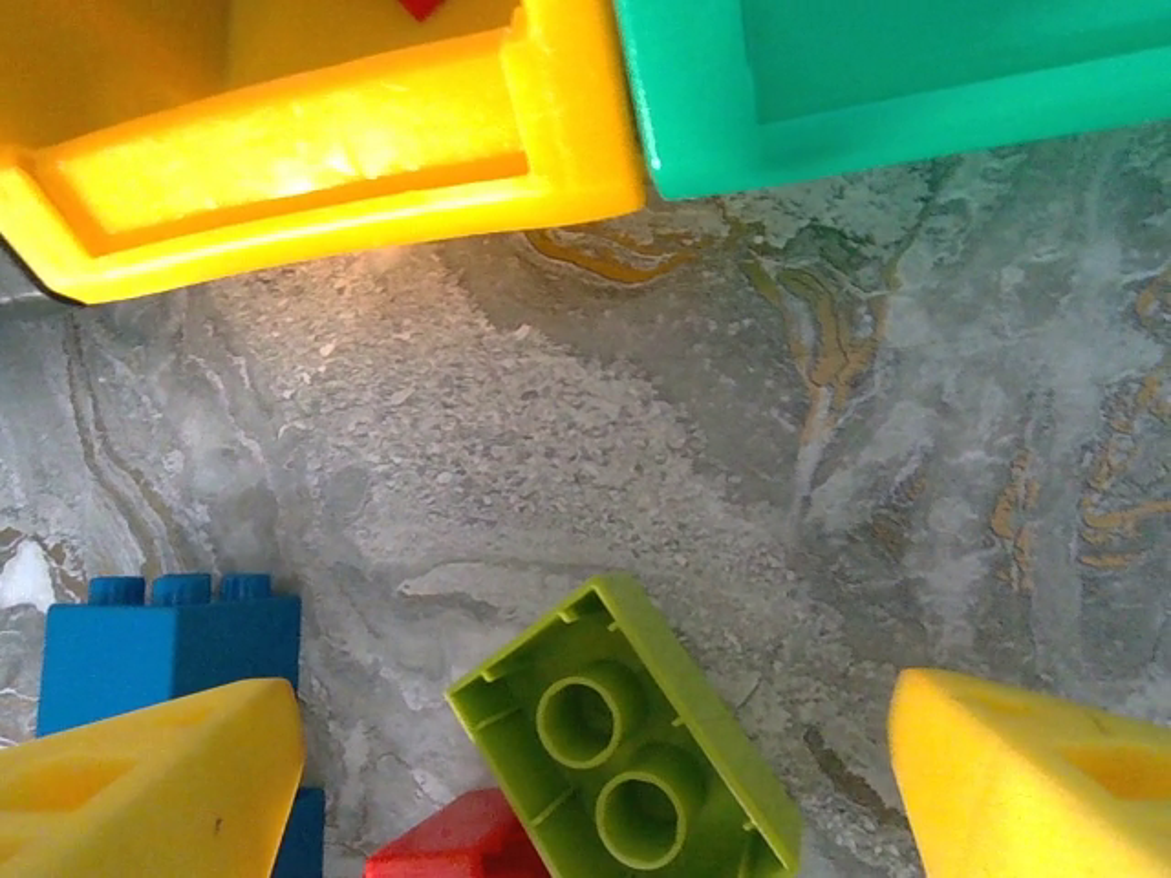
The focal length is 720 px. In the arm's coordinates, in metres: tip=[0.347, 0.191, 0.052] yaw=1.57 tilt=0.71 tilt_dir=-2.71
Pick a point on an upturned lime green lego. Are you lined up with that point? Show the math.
Upturned lime green lego: at (623, 730)
Going straight down, the gripper lands at: (628, 693)
Offset right in the image: about -0.001 m
Offset up in the image: about -0.005 m
Image right, in the arm's axes = (cos(yaw), sin(yaw)) = (cos(1.57), sin(1.57)) = (0.001, 1.000)
Image up, in the arm's axes = (-sin(yaw), cos(yaw)) = (-1.000, 0.001)
Move = offset right * image right + offset up * image up = -0.001 * (0.001, 1.000) + (-0.005) * (-1.000, 0.001) = (0.005, -0.001) m
Target = tip + move = (0.347, 0.191) + (0.005, -0.001) = (0.352, 0.190) m
Distance to move = sqrt(0.005^2 + (-0.001)^2) = 0.005 m
Lined up (within 0.02 m)? 0.005 < 0.02, so yes
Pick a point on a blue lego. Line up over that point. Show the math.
Blue lego: at (167, 650)
Going straight down, the gripper lands at: (628, 693)
Offset right in the image: about -0.078 m
Offset up in the image: about 0.006 m
Image right, in the arm's axes = (cos(yaw), sin(yaw)) = (cos(1.57), sin(1.57)) = (0.001, 1.000)
Image up, in the arm's axes = (-sin(yaw), cos(yaw)) = (-1.000, 0.001)
Move = offset right * image right + offset up * image up = -0.078 * (0.001, 1.000) + 0.006 * (-1.000, 0.001) = (-0.006, -0.078) m
Target = tip + move = (0.347, 0.191) + (-0.006, -0.078) = (0.341, 0.113) m
Distance to move = sqrt((-0.006)^2 + (-0.078)^2) = 0.078 m
Lined up before moving (within 0.02 m)? 0.078 >= 0.02, so no
